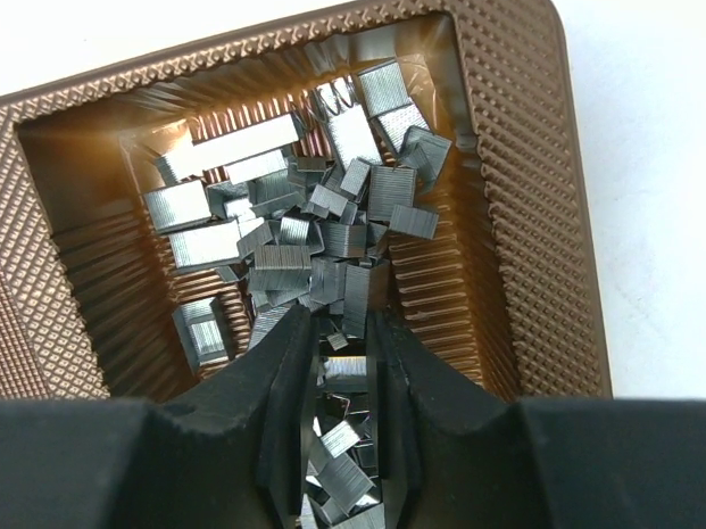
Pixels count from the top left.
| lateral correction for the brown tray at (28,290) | Left |
